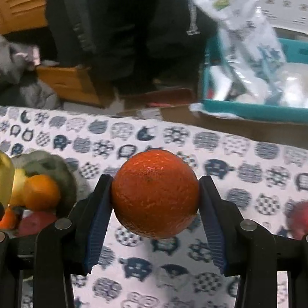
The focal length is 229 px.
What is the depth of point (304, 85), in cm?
44.1
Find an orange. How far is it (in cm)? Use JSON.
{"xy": [155, 192], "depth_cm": 9.7}
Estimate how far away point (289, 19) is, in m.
0.546
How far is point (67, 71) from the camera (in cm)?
88.5
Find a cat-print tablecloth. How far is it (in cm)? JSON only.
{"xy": [257, 159], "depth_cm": 33.6}
